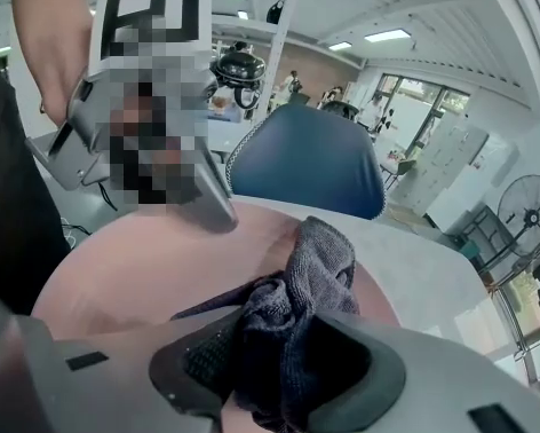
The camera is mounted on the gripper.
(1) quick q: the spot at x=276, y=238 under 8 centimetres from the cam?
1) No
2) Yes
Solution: 1
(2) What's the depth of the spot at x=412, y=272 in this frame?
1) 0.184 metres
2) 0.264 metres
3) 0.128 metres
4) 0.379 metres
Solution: 1
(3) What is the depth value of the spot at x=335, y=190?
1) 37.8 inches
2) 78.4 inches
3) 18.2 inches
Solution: 3
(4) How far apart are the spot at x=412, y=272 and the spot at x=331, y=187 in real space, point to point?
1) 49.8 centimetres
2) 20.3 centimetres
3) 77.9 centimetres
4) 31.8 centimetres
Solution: 4
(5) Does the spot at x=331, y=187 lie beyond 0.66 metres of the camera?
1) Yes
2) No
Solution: 2
